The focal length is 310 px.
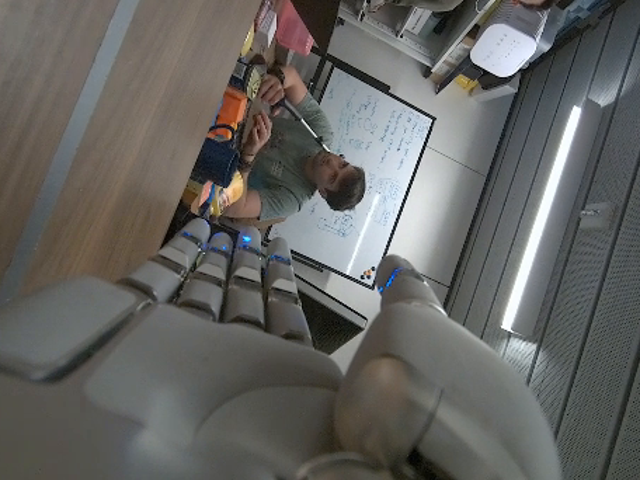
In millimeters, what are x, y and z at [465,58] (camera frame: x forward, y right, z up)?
(2056, 922, 1067)

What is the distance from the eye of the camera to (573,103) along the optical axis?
6.252ft

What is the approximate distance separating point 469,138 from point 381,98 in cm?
83.5

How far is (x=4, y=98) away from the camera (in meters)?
0.160

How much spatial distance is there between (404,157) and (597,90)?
1037mm

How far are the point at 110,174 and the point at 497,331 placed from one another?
2.114 metres

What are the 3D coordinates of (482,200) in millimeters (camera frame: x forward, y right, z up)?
(2439, 1238, 279)

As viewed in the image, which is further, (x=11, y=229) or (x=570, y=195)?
(x=570, y=195)

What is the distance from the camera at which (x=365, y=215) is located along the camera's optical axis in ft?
6.918

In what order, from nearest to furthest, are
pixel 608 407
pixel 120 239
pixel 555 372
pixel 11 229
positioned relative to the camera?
pixel 11 229 → pixel 120 239 → pixel 608 407 → pixel 555 372

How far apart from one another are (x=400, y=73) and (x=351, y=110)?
59.1cm

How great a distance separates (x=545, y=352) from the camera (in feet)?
5.120

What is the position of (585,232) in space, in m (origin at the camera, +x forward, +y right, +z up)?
(1.575, 1.303, 0.032)

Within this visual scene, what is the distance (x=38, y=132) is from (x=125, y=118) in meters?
0.088

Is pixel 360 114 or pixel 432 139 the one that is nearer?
pixel 360 114

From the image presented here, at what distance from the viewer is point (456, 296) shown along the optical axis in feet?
7.618

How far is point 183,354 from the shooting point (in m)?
0.059

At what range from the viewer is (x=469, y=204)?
2.462 meters

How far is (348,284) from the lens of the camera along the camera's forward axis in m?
2.197

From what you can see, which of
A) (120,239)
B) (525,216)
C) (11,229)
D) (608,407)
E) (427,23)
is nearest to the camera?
(11,229)

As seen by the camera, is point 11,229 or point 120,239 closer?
point 11,229

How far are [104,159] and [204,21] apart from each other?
0.196m

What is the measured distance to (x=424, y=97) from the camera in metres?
2.393
